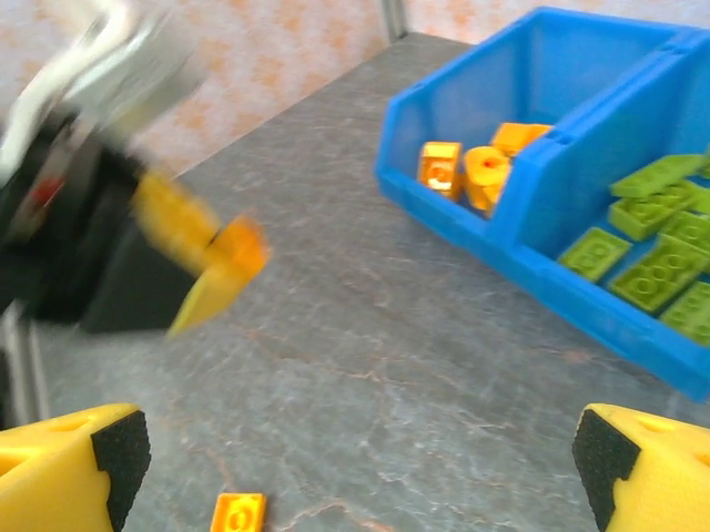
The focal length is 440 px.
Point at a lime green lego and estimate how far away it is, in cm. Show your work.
Position in the image: (592, 255)
Opposite edges: (580, 238), (610, 268)
Size in pixels = √((610 − 580)² + (268 − 238)²) = 42 px
Real size ≈ 3.4 cm
Distance from the camera = focal length × real size / size in pixels = 440 × 3.4 / 42 = 35.6 cm
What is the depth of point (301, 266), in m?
0.440
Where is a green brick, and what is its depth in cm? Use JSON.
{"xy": [686, 316], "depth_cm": 29.2}
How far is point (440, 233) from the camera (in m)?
0.387
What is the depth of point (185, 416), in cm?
36.0
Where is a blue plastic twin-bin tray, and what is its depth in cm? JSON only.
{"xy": [619, 85], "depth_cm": 31.9}
